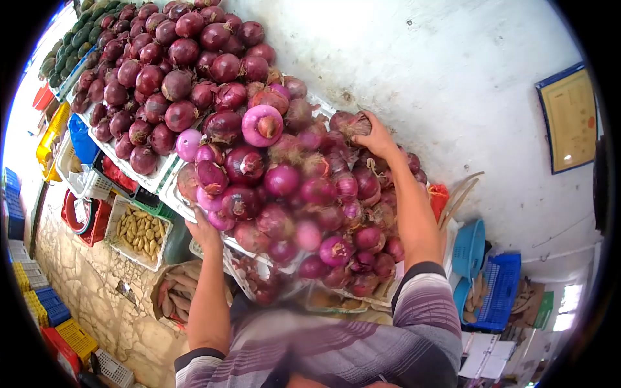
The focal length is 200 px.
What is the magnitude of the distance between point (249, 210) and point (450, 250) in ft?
3.754

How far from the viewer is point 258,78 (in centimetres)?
51.4

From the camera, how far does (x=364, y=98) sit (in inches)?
24.84

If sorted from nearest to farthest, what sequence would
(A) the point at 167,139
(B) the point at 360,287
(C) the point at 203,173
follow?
(C) the point at 203,173 → (A) the point at 167,139 → (B) the point at 360,287

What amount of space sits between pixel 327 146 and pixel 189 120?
41.1 cm

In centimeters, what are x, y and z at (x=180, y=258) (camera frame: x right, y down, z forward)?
(-79.9, 45.4, 101.9)

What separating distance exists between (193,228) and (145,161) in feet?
0.719

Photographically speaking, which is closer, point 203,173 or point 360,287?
point 203,173

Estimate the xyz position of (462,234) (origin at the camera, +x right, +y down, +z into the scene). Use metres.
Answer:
(0.930, 0.282, 0.883)

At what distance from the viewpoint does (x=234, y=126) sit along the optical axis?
402 mm

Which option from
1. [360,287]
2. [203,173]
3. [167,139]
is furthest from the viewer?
[360,287]

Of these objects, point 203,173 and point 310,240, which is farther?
point 310,240

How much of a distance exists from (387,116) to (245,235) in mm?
622

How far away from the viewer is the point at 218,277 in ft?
1.311

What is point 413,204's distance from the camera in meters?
0.393

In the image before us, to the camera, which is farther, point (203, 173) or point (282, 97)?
point (282, 97)

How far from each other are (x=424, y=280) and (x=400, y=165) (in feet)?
0.905

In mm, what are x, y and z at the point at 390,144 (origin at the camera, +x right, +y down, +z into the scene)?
(212, -106, 458)

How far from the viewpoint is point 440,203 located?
783 millimetres

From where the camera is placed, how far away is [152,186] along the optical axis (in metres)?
0.417

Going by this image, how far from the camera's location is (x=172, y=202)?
0.440 meters

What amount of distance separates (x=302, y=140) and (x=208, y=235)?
1.203 feet

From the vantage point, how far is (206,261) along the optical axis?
405 millimetres
